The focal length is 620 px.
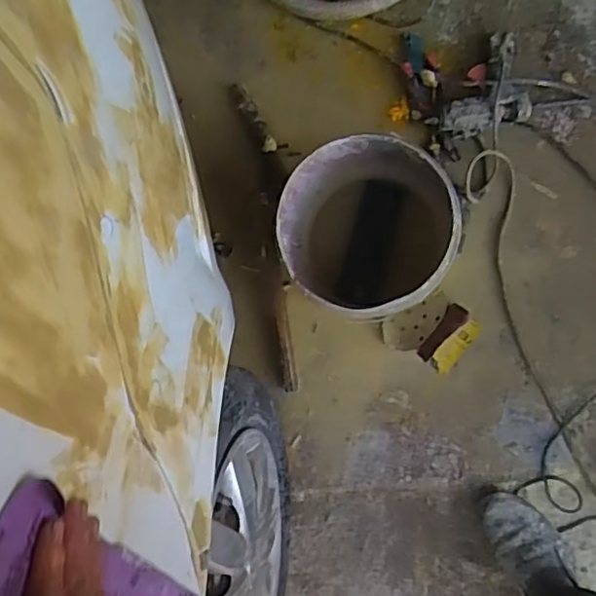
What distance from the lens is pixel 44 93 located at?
1.465 ft

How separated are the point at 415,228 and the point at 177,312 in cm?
51.3

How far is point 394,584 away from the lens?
111.4cm

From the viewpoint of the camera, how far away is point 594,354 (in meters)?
1.055

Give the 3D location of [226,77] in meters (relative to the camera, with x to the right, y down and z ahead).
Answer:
(-0.138, -0.425, 1.188)

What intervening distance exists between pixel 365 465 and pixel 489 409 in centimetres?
24.2

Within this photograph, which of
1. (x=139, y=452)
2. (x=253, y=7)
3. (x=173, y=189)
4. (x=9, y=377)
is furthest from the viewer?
(x=253, y=7)

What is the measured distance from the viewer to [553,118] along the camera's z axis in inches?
43.18

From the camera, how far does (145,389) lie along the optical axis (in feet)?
1.785

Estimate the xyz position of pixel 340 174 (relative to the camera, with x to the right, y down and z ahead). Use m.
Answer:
(0.073, -0.214, 1.070)

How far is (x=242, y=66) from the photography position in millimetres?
1186

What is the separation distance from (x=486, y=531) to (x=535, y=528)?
79 mm

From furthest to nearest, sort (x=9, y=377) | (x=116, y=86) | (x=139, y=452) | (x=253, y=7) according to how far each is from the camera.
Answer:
(x=253, y=7) > (x=116, y=86) > (x=139, y=452) > (x=9, y=377)

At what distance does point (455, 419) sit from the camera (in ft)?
3.562

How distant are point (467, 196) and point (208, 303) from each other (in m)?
0.558

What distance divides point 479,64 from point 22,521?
40.85 inches

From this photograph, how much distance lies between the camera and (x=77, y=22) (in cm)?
52.2

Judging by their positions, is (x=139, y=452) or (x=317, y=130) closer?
(x=139, y=452)

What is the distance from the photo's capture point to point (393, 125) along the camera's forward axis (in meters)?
1.146

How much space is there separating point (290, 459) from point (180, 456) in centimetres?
61.3

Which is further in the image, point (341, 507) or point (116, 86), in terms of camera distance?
point (341, 507)

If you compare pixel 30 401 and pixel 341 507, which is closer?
pixel 30 401

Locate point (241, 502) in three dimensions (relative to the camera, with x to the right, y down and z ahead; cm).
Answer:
(-7.6, 27.2, 82.4)
